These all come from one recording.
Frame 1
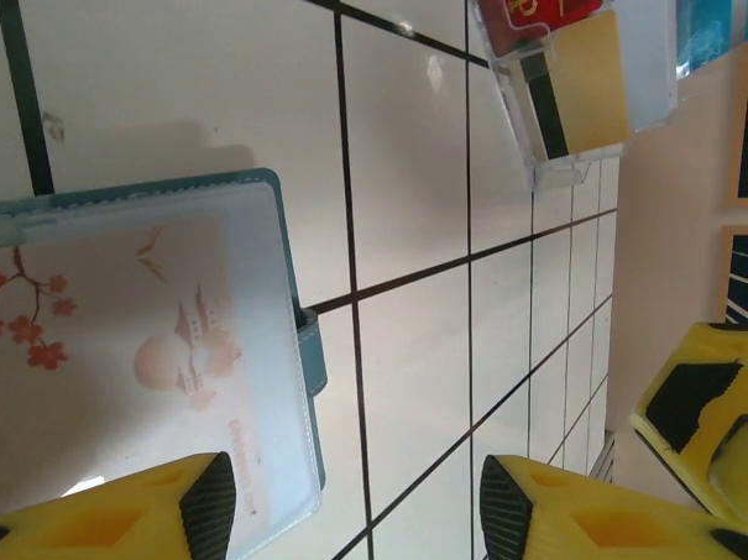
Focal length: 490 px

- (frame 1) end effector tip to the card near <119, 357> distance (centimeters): 5.5
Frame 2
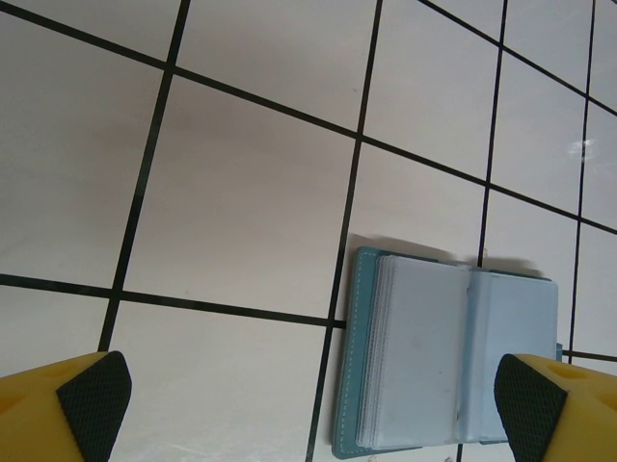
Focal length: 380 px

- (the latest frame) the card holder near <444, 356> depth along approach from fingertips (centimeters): 8.6
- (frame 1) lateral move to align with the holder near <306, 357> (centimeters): left: 1.5
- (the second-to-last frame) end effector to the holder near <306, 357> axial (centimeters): 5.2
